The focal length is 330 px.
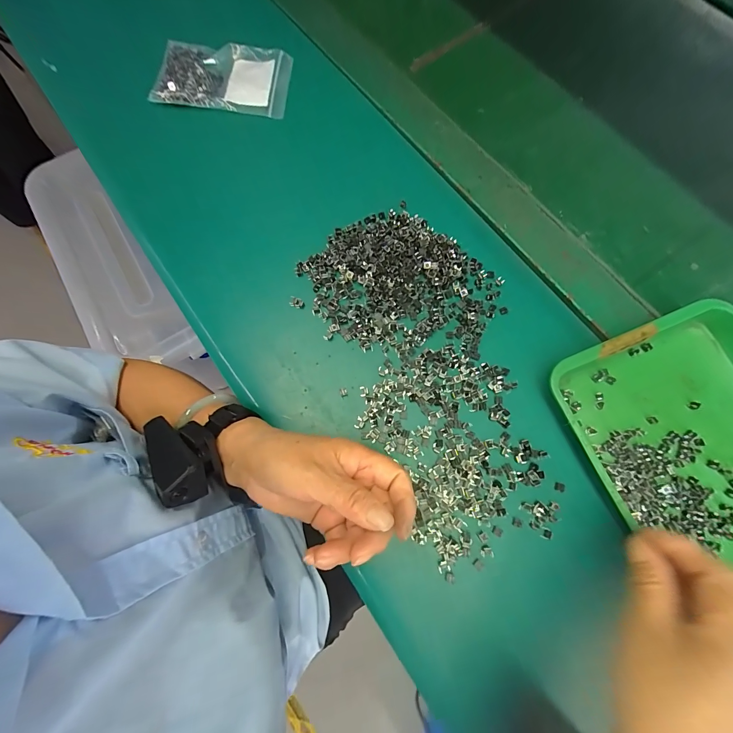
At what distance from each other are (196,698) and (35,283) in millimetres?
1717

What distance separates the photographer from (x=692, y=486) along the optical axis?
25.9 cm

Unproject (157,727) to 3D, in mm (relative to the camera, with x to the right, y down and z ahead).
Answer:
(-104, 180, 163)

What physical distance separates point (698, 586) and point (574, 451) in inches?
4.25

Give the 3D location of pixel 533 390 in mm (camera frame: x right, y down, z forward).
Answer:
(148, 21, 290)

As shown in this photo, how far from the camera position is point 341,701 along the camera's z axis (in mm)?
857

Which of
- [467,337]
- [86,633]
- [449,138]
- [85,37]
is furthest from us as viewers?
[85,37]

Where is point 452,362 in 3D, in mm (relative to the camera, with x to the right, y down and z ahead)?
(77, -3, 296)

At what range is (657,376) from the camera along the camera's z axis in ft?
0.932

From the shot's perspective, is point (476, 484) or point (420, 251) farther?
point (420, 251)

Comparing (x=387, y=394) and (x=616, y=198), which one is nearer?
(x=387, y=394)

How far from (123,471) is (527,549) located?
30.1 cm

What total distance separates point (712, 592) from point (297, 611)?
1.134 feet

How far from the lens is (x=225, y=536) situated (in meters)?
0.257

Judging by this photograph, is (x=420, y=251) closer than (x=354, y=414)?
No

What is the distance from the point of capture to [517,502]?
26.6cm

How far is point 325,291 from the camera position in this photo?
1.038 ft

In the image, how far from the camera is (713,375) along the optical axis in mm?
280

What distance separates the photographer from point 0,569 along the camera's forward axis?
4.98 inches

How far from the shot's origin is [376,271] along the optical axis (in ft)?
1.033

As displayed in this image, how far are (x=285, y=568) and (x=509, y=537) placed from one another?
0.241m

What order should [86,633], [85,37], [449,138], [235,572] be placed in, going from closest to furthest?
[86,633]
[235,572]
[449,138]
[85,37]

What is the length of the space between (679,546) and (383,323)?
9.91 inches
